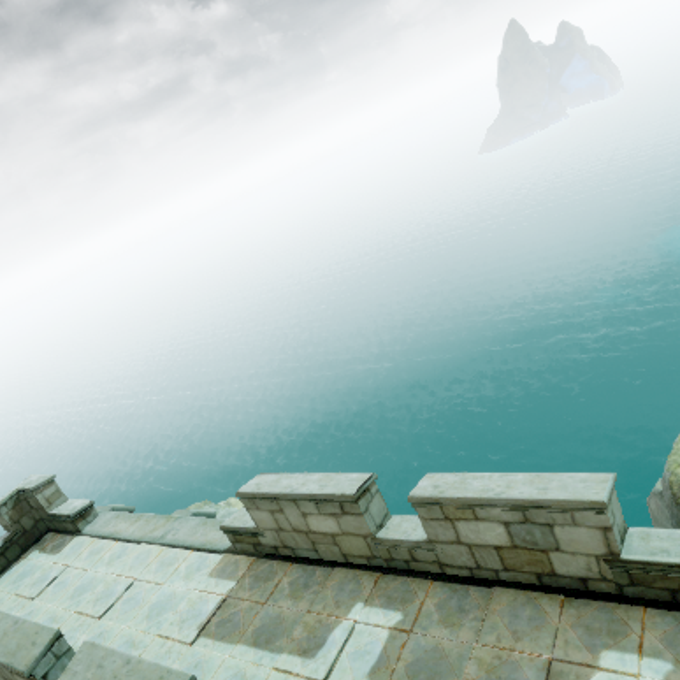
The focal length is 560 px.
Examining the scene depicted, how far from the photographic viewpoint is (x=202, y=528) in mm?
11134

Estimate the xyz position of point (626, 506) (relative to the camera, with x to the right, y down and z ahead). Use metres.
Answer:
(27.71, 16.45, 54.07)

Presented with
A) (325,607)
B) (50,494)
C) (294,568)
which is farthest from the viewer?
(50,494)

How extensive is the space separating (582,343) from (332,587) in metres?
66.1

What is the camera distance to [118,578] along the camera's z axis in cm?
1076

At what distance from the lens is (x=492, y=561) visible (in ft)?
22.9

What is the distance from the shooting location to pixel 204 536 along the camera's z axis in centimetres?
1082

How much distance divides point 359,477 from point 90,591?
653 cm

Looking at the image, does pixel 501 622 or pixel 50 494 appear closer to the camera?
pixel 501 622

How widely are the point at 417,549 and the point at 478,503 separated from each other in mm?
1475

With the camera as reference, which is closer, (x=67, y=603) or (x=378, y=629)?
(x=378, y=629)

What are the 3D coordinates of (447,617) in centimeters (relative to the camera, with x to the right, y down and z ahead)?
(135, 355, 698)

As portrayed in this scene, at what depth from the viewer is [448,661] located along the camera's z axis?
252 inches

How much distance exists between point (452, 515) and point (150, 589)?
6306 millimetres

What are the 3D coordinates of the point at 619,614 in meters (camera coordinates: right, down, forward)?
(3.08, 3.06, 6.11)

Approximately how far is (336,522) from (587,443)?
192ft

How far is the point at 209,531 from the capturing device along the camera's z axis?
1091cm

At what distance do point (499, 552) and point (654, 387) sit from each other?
60.0 m

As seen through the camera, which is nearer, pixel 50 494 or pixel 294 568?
pixel 294 568

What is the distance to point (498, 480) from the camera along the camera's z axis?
6.87 meters

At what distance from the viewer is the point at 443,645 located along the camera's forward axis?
6.62 m

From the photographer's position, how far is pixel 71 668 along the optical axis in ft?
22.6

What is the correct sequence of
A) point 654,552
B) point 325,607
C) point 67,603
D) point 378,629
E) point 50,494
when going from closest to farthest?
point 654,552 < point 378,629 < point 325,607 < point 67,603 < point 50,494
